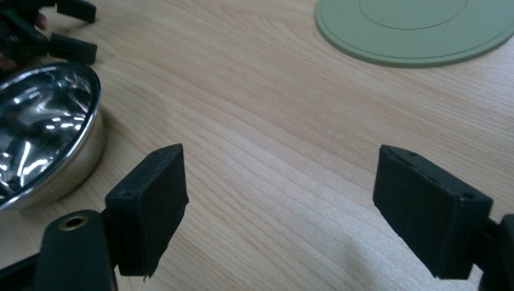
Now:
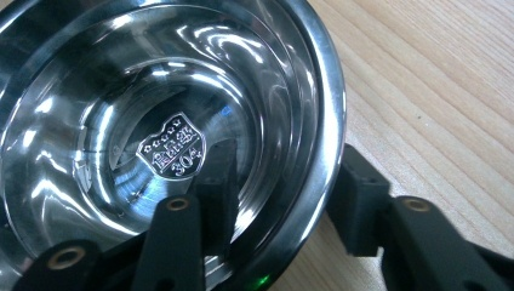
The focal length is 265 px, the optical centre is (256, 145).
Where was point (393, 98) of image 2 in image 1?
[171, 104]
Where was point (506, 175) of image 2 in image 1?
[218, 120]
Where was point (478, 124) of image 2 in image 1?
[208, 103]
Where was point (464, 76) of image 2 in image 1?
[205, 84]
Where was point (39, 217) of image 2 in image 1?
out of view
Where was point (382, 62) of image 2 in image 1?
[168, 89]
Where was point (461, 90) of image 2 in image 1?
[203, 91]
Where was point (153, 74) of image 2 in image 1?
[49, 127]
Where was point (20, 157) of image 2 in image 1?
out of view
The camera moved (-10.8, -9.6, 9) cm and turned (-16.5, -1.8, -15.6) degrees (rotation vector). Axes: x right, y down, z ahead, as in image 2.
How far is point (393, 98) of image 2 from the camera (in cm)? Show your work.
Match in image 1: (171, 104)
Lens distortion: small
Without the rotation = (171, 104) rotated by (16.5, 1.8, 15.6) degrees = (198, -2)
Shift in x = 198 − 393 = -195 px
Pixels from centre = 198 − 256 = -58 px
Depth = (focal length × move right − pixels from centre × move ahead) / shift = (265 × (-10.8) − (-58) × 9) / (-195) = (-2862 − (-522)) / (-195) = -2340 / (-195) = 12.0 cm
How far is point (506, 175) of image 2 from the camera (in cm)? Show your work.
Match in image 1: (218, 120)
Lens distortion: small
Without the rotation = (218, 120) rotated by (16.5, 1.8, 15.6) degrees = (243, 31)
Shift in x = 243 − 506 = -263 px
Pixels from centre = 243 − 256 = -13 px
Depth = (focal length × move right − pixels from centre × move ahead) / shift = (265 × (-10.8) − (-13) × 9) / (-263) = (-2862 − (-117)) / (-263) = -2745 / (-263) = 10.4 cm
